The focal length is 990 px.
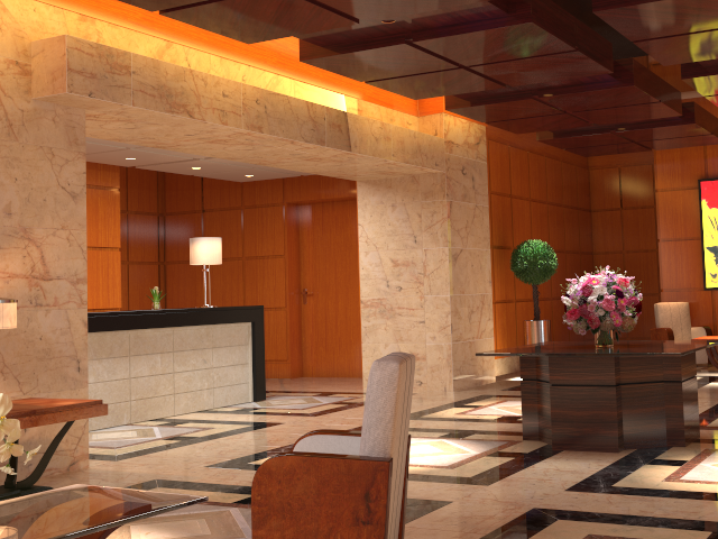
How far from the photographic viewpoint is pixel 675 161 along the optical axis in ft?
51.0

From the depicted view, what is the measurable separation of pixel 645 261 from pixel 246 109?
36.3ft

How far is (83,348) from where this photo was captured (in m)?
7.70

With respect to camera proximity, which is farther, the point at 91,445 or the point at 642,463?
the point at 91,445

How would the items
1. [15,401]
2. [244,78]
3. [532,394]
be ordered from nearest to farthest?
[15,401] → [532,394] → [244,78]

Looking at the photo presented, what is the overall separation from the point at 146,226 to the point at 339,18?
9.58 metres

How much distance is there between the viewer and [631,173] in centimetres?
1811

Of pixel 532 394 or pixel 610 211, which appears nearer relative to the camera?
pixel 532 394

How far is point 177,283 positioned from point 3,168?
932 cm

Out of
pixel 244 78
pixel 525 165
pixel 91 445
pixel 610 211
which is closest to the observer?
pixel 91 445

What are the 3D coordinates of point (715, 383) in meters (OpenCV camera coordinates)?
(4.39, 1.41, 12.14)

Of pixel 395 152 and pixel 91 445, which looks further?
pixel 395 152

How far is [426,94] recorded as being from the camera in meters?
10.2

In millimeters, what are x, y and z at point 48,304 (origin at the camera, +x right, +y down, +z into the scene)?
(-2266, 254, 7424)

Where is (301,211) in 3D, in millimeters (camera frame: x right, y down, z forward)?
(-898, -906, 15573)

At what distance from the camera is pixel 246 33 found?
302 inches

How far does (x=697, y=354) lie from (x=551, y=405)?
7.78 m

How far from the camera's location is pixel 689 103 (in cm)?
1252

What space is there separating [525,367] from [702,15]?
3.11 metres

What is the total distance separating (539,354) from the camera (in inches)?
296

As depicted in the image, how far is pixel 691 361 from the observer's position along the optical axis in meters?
7.80

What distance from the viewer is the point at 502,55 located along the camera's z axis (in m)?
8.58

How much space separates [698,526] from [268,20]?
458 centimetres
